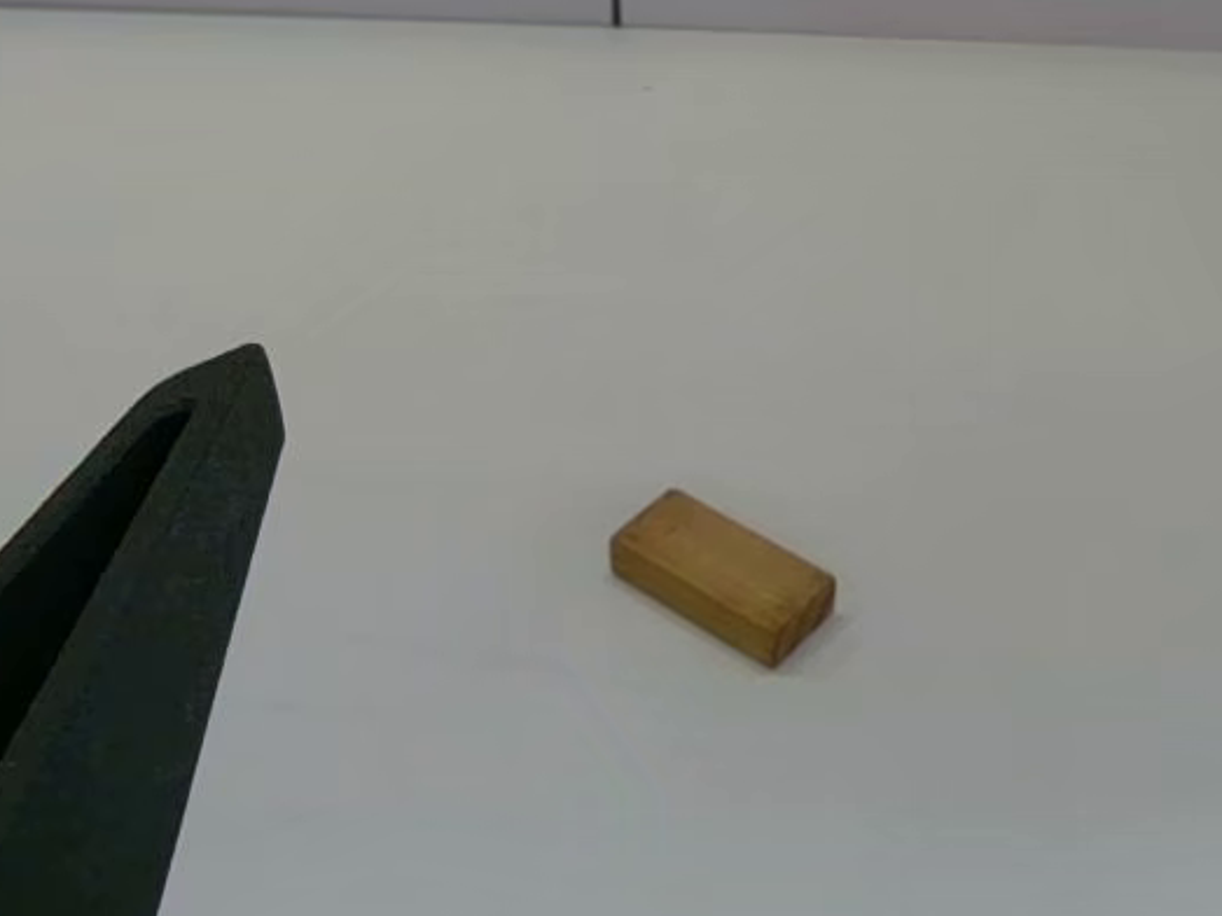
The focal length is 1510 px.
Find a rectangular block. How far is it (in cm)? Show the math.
Position in the image: (697, 561)
Endpoints: (629, 522), (813, 628)
Size in pixels = √((813 − 629)² + (628 − 522)²) = 212 px
True size ≈ 6.4 cm
Distance from the camera = focal length × true size ÷ size in pixels = 1510 × 6.4 ÷ 212 = 45.6 cm
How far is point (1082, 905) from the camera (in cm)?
36.1
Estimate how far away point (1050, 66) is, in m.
0.703
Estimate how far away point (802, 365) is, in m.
0.526
